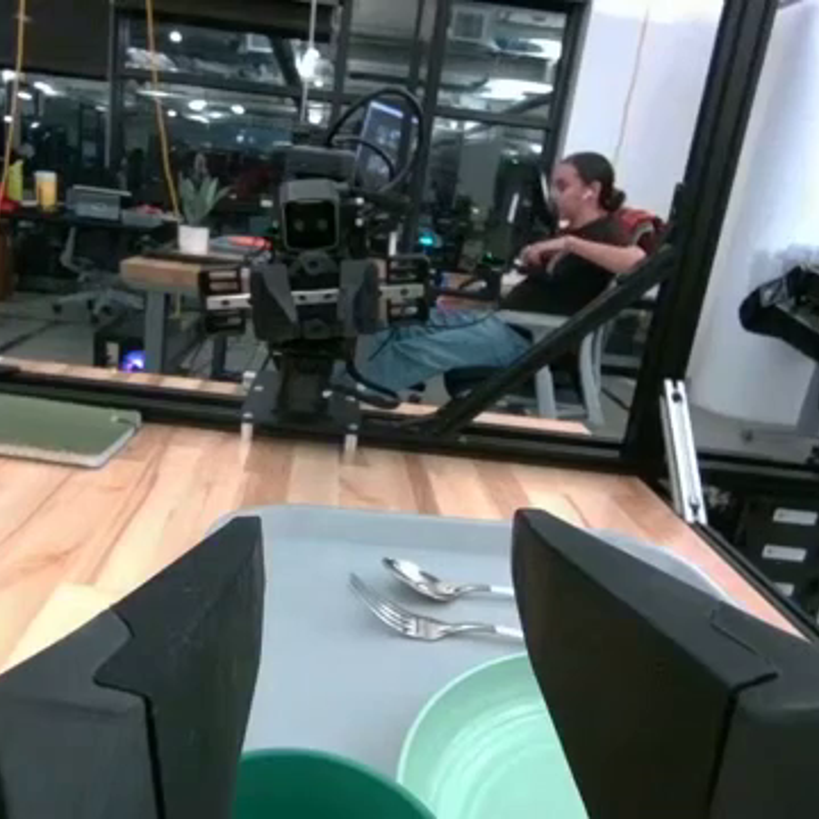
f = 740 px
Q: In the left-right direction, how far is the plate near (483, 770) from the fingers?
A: 0.063 metres to the right.
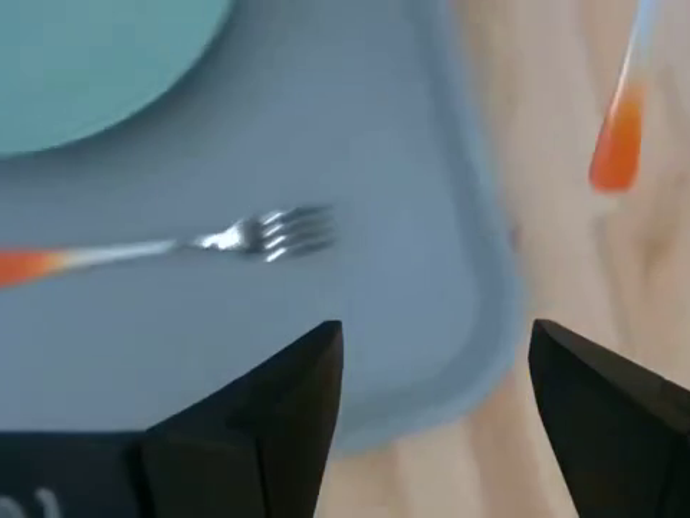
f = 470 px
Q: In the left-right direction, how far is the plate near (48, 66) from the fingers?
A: 0.201 metres to the left.
